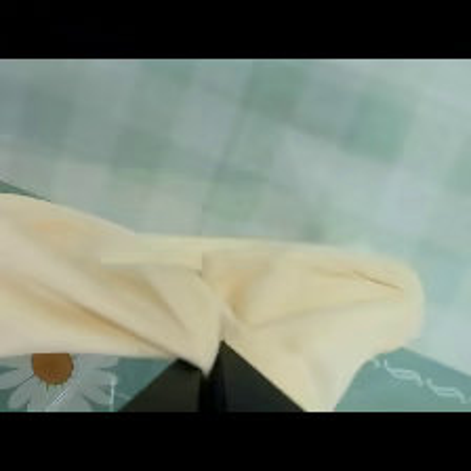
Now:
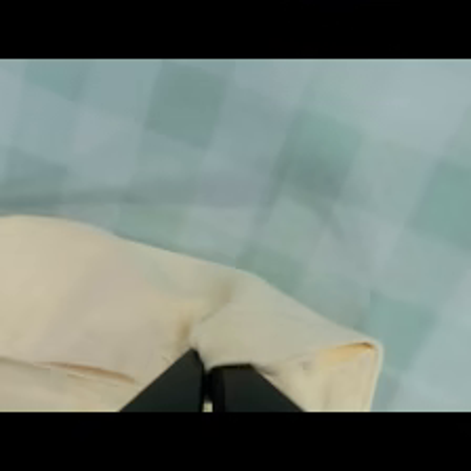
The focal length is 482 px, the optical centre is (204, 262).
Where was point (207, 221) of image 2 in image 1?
[187, 144]
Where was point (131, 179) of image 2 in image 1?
[127, 110]
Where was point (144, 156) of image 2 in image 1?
[137, 91]
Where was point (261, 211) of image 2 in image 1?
[229, 134]
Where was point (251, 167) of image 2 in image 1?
[221, 98]
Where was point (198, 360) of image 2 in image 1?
on the gripper
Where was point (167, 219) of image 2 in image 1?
[155, 143]
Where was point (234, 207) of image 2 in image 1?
[208, 131]
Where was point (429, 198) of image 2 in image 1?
[354, 121]
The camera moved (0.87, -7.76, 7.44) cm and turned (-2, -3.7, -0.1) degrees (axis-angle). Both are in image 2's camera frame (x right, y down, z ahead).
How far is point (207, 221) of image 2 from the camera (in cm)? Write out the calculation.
Same point in image 1: (187, 144)
Lens distortion: small
Without the rotation = (187, 144) rotated by (2, 3.7, 0.1) degrees = (218, 126)
Shift in y = 126 − 221 = -95 px
Pixels from centre = 126 − 262 = -136 px
Depth = (focal length × move down − pixels from centre × move ahead) ÷ shift = (482 × (-7.76) − (-136) × 7.44) ÷ (-95) = (-3740.32 − (-1011.84)) ÷ (-95) = -2728.48 ÷ (-95) = 28.7 cm
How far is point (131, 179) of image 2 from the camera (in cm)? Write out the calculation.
Same point in image 1: (127, 110)
Lens distortion: small
Without the rotation = (127, 110) rotated by (2, 3.7, 0.1) degrees = (158, 93)
Shift in y = 93 − 179 = -86 px
Pixels from centre = 93 − 262 = -169 px
Depth = (focal length × move down − pixels from centre × move ahead) ÷ shift = (482 × (-7.76) − (-169) × 7.44) ÷ (-86) = (-3740.32 − (-1257.36)) ÷ (-86) = -2482.96 ÷ (-86) = 28.9 cm
